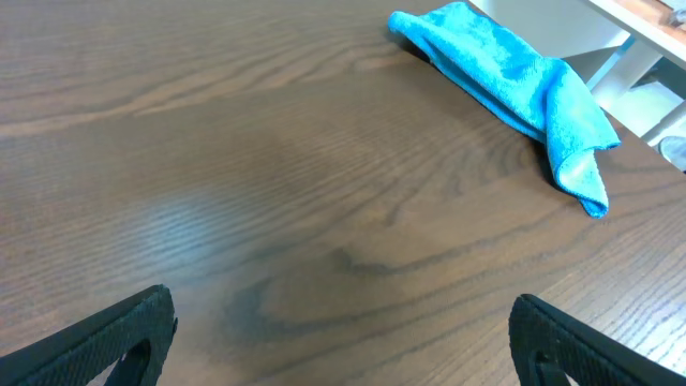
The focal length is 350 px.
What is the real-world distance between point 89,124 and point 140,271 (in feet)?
0.47

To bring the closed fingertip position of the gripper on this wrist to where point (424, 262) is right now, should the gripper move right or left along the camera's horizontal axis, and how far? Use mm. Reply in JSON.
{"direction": "right", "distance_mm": 64}

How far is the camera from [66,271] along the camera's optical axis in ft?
0.70

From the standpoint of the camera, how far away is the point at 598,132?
330mm

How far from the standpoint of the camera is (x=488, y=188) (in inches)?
12.51

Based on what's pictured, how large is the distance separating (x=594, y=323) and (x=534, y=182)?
0.13 meters

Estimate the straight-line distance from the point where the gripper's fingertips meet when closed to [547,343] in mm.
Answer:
50

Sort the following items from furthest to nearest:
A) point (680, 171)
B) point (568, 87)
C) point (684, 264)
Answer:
point (680, 171) → point (568, 87) → point (684, 264)

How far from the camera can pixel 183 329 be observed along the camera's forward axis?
0.678 feet

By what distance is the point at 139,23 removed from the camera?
0.37 metres

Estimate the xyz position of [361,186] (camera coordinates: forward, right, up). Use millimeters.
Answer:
(293, 18, 5)

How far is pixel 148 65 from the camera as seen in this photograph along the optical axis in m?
0.33

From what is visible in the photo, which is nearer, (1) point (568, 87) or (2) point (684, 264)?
(2) point (684, 264)

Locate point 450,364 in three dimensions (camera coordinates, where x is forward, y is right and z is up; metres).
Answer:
(0.223, 0.071, -0.111)

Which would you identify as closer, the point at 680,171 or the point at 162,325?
the point at 162,325

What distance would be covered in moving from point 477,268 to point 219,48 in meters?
0.33

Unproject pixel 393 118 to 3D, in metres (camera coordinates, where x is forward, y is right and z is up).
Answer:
(0.350, 0.054, 0.074)

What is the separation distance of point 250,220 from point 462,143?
22.0 centimetres

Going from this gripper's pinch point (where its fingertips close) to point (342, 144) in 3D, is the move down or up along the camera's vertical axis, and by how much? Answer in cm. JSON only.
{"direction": "up", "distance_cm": 7.8}

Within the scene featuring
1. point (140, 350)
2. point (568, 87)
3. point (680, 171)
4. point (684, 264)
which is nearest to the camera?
point (140, 350)

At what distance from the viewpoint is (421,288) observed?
9.80 inches

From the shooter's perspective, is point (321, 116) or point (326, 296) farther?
point (321, 116)

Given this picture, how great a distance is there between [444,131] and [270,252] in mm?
215

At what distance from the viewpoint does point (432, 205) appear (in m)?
0.29

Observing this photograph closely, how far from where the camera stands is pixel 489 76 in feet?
1.19

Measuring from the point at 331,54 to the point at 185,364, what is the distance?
13.10 inches

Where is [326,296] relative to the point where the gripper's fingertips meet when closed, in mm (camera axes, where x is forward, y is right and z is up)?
(139, -9, -36)
